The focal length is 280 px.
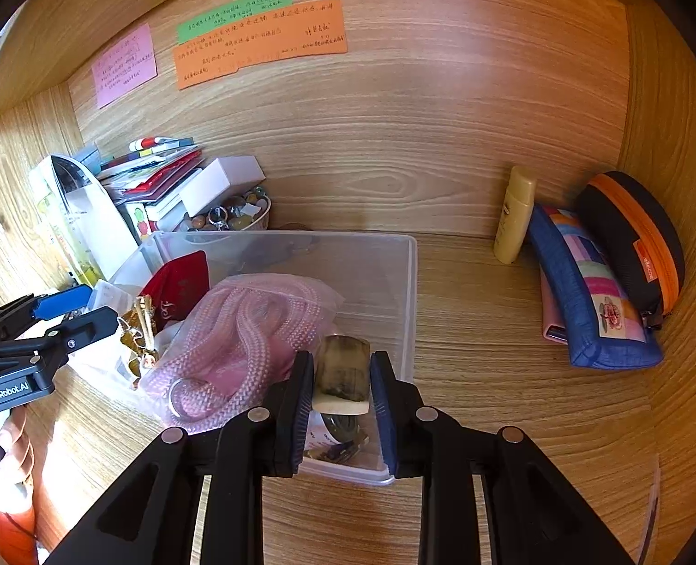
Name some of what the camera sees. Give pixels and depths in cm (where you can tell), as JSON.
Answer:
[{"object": "red pouch", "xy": [177, 284], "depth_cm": 16.9}, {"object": "bagged pink rope", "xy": [242, 334]}, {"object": "yellow bottle", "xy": [514, 214], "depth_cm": 23.9}, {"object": "small brown-olive block", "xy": [343, 376], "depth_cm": 11.3}, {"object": "clear plastic bin", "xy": [409, 306]}]

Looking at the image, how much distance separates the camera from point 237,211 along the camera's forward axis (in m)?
0.284

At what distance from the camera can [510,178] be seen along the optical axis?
237 mm

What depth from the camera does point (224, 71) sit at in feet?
0.754

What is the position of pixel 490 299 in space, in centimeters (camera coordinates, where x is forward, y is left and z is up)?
(24.7, -13.5, -1.5)

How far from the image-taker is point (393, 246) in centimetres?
20.5

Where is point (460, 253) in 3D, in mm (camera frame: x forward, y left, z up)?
(299, -125, 32)

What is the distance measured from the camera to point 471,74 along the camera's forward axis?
0.200 m

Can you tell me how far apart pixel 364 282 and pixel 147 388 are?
181 millimetres

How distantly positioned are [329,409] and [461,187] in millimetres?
273

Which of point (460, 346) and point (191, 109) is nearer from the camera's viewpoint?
point (460, 346)

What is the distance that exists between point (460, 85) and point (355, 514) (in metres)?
0.355

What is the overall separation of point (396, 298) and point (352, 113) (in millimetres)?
189

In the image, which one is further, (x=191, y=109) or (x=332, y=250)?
(x=191, y=109)

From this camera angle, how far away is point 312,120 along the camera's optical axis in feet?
0.872

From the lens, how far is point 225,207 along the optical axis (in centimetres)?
28.3

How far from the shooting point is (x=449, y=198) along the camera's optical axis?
11.72 inches

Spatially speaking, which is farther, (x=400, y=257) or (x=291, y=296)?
(x=400, y=257)
